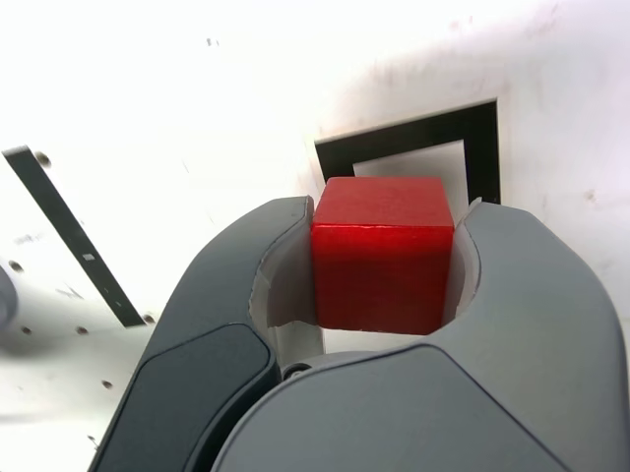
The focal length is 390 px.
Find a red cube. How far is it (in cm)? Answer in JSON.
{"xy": [381, 231], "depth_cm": 10.6}
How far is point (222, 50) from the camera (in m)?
0.195
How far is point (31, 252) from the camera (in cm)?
27.5
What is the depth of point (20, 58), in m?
0.206
